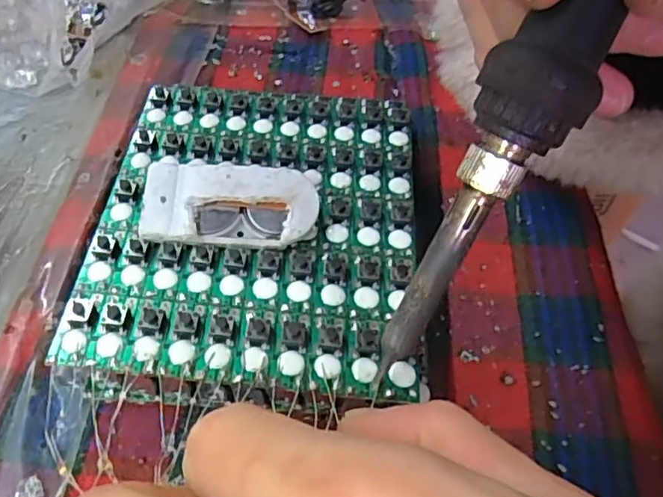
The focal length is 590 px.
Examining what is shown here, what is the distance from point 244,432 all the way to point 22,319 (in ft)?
0.381

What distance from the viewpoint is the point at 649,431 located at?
17.9cm

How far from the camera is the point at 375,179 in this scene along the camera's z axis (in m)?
0.195

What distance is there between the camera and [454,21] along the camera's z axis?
0.219 m

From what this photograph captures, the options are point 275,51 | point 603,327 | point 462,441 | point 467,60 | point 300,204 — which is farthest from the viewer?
point 275,51

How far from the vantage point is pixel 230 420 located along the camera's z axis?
107 millimetres

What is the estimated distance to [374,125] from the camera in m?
0.209

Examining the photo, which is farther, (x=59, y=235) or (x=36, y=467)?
(x=59, y=235)

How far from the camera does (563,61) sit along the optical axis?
0.114m

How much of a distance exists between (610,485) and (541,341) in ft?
0.144

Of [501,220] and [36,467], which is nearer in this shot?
[36,467]

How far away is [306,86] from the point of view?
0.270 m

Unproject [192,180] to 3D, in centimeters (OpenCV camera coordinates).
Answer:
(-4.1, -2.0, 17.3)

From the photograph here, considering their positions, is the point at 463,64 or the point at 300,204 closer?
the point at 300,204

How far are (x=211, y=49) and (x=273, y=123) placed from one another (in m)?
0.097

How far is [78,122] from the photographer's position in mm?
248

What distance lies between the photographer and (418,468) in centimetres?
8.0

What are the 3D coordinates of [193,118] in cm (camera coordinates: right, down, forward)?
(-4.9, -4.6, 20.5)

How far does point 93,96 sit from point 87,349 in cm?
15.0

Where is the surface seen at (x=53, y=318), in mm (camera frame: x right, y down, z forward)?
(-88, 22, 185)

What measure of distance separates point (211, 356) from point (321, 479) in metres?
0.078

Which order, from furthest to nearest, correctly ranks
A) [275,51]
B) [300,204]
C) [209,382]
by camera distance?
[275,51], [300,204], [209,382]

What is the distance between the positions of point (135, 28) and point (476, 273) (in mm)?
202
